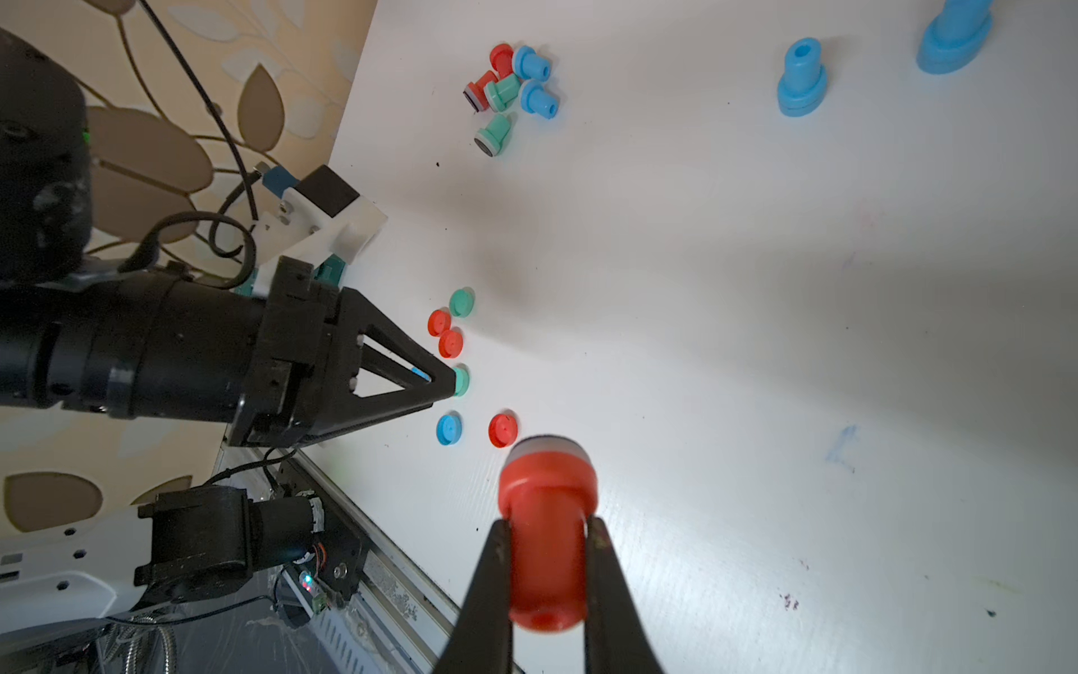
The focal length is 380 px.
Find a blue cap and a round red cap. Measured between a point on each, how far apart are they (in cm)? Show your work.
Blue cap: at (537, 101), depth ≈ 35.1 cm
Round red cap: at (439, 321), depth ≈ 38.9 cm
Difference across the image ≈ 21.5 cm
Depth difference = 38.9 - 35.1 = 3.8 cm
Total distance = √(difference across the image² + depth difference²) = √(21.5² + 3.8²) = 21.8 cm
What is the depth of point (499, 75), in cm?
39.4
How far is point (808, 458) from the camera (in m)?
0.213
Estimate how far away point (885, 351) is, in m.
0.203
